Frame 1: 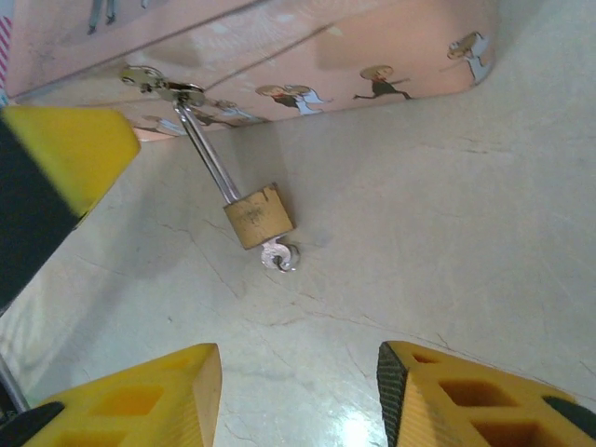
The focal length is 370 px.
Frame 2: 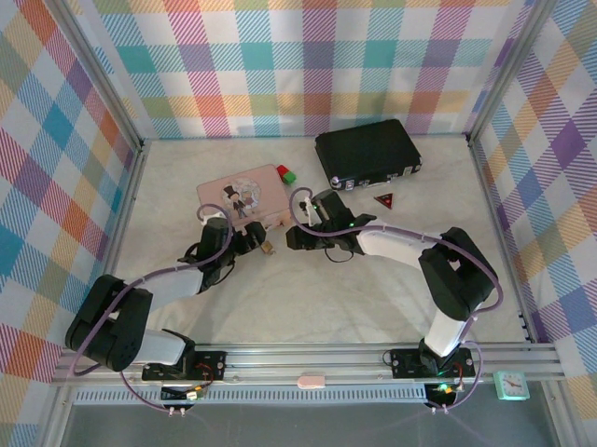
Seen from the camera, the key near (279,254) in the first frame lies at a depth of 19 centimetres.
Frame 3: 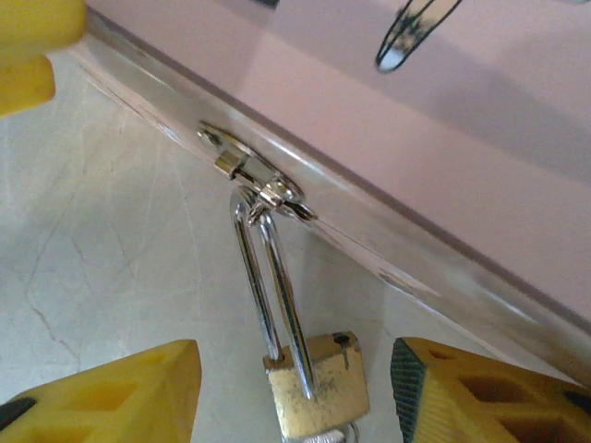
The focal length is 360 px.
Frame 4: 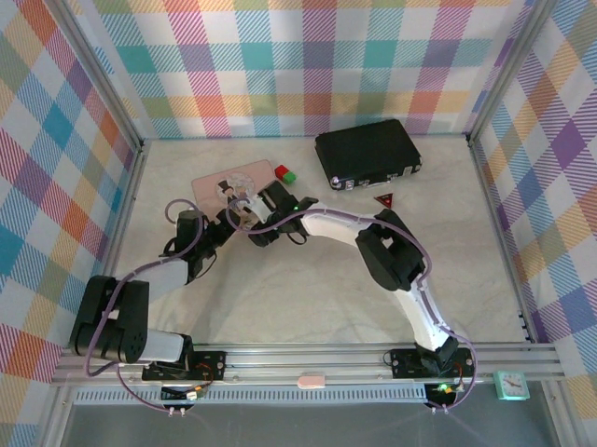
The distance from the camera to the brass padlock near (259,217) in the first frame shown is 18 centimetres.
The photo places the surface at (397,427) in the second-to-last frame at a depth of 12 centimetres.
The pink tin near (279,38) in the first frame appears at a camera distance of 12 centimetres.
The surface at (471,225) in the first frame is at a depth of 15 centimetres.
